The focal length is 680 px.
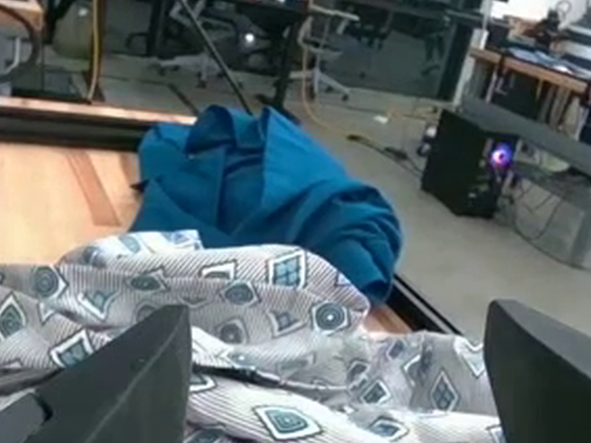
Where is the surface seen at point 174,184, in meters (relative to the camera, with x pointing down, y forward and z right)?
(-0.032, 0.599, -0.106)

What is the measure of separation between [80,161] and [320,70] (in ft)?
15.017

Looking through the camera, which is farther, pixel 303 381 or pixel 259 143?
pixel 259 143

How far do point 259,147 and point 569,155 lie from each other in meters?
2.911

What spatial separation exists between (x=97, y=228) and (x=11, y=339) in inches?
12.97

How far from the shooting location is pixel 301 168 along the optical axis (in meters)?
0.550

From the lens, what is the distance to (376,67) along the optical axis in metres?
5.156

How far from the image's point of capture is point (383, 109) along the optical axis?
5.000 meters

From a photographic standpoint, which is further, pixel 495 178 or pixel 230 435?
pixel 495 178

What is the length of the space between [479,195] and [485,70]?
681 mm

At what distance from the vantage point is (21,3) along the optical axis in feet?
5.450

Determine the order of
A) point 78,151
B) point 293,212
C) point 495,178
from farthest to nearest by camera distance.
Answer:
point 495,178 > point 78,151 > point 293,212

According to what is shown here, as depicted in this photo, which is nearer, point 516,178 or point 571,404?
point 571,404

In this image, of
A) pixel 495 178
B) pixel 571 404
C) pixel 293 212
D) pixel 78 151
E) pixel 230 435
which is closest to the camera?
pixel 571 404

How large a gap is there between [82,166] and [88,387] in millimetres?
649

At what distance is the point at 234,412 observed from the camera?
0.769 ft

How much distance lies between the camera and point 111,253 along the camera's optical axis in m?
0.296

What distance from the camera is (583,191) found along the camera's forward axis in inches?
131.00

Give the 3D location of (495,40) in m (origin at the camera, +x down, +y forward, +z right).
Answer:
(-0.948, 3.595, 1.051)

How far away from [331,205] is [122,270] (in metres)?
0.256

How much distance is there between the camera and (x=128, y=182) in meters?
0.676

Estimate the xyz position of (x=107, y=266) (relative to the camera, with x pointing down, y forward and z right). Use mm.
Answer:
(19, 289, -80)

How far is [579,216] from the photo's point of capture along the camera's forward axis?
3496mm
